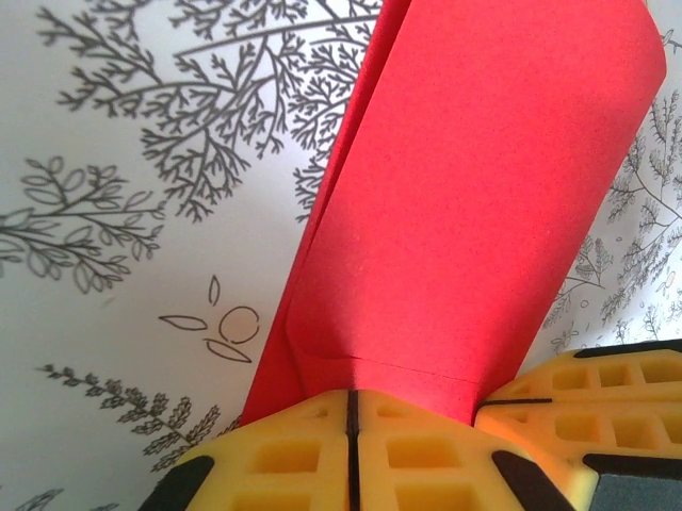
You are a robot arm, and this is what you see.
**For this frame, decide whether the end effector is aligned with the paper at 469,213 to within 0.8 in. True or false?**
False

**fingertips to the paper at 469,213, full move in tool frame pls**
1.1 in to the right, 1.5 in up, 1.0 in forward

